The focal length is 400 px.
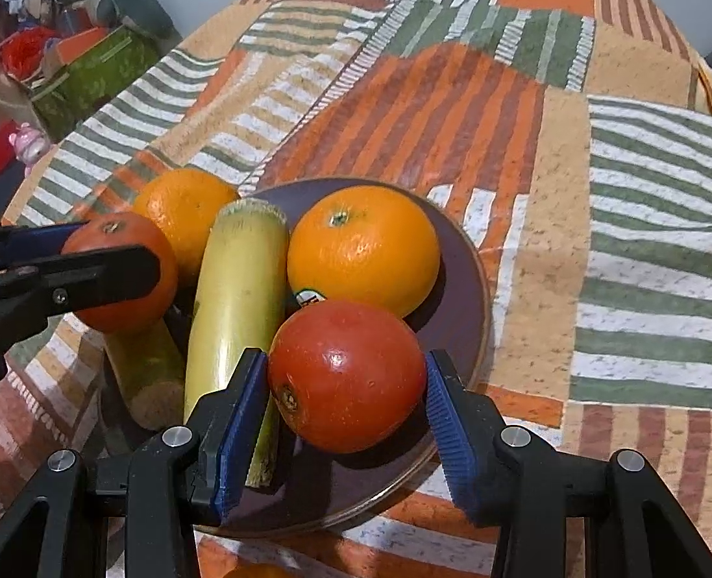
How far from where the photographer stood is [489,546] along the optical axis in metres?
0.114

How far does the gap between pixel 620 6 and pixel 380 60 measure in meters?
0.330

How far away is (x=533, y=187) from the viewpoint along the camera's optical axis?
0.195 metres

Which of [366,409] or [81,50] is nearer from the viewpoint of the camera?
[366,409]

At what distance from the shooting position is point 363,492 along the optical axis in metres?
0.118

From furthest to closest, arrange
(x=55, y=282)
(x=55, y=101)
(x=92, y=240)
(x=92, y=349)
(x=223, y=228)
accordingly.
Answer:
(x=55, y=101) > (x=92, y=349) > (x=223, y=228) > (x=92, y=240) > (x=55, y=282)

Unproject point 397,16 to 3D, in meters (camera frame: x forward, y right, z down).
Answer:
(0.354, 0.047, -0.288)

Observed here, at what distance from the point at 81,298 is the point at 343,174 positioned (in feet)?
0.607

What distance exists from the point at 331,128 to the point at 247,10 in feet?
1.103

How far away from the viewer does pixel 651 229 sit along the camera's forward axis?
166mm

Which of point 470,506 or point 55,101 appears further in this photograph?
point 55,101

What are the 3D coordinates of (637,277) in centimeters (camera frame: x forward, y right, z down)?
(15.7, 13.3, -0.3)

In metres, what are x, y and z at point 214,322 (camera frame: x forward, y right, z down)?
(0.145, -0.053, 0.013)

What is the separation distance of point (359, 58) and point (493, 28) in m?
0.136

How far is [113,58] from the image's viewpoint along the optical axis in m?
1.136

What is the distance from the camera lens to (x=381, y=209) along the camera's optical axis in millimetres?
153

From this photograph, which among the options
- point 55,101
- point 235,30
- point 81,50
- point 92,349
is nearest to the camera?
point 92,349

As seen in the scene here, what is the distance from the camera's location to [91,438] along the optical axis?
0.550 ft

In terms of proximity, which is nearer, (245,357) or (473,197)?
(245,357)

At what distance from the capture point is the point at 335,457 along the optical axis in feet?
0.446

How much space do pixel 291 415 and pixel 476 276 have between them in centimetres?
9.5

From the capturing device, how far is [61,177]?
33.1cm

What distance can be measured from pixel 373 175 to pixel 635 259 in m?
0.159
